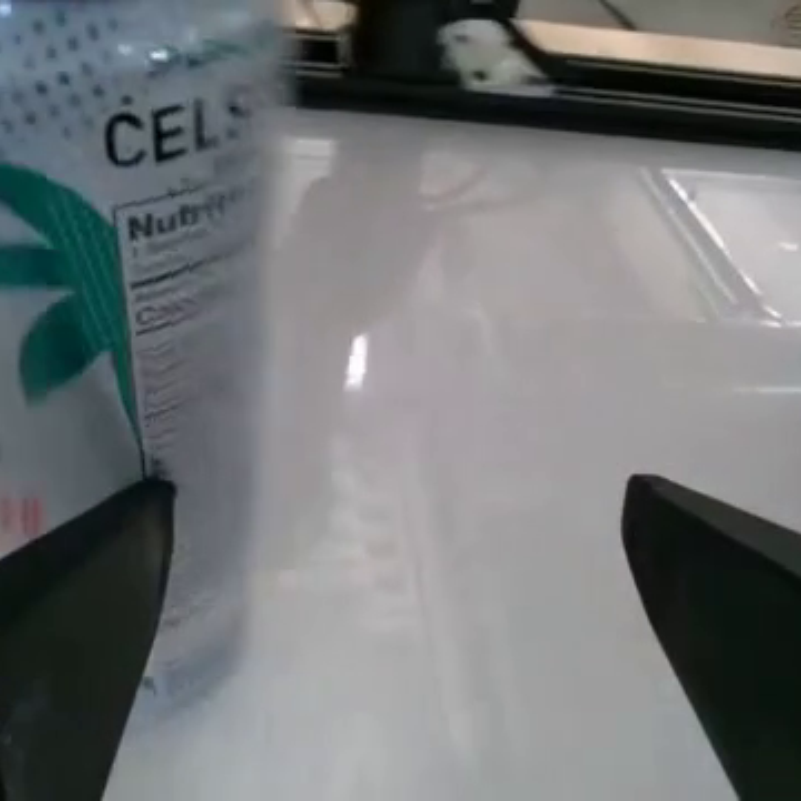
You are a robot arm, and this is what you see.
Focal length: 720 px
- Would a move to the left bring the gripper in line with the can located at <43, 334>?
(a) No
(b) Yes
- b
